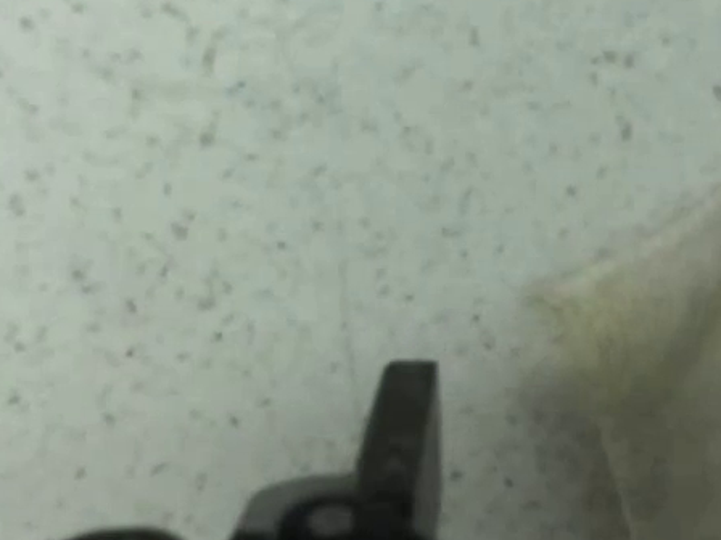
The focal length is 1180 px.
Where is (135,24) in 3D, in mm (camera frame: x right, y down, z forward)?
(-35, -39, 194)

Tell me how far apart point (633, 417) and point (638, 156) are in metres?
0.04

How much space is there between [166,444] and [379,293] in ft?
0.14

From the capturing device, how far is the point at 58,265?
0.658ft

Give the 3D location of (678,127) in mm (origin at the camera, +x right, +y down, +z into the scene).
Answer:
(54, -24, 195)

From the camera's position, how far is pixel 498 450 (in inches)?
8.01

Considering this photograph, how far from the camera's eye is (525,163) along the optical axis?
7.73 inches

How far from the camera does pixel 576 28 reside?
193 mm

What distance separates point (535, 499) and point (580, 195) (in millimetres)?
54

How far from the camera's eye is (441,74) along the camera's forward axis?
19.5cm

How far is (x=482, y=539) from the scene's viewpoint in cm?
20.6

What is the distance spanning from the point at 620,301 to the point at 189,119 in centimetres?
7.8

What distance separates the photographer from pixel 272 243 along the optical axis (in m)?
0.20

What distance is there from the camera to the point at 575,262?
199 mm

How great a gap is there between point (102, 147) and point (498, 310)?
0.230ft

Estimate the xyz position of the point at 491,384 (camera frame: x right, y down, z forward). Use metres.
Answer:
(0.023, 0.020, 0.202)

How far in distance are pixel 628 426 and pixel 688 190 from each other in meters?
0.04

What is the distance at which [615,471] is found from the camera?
0.20 metres
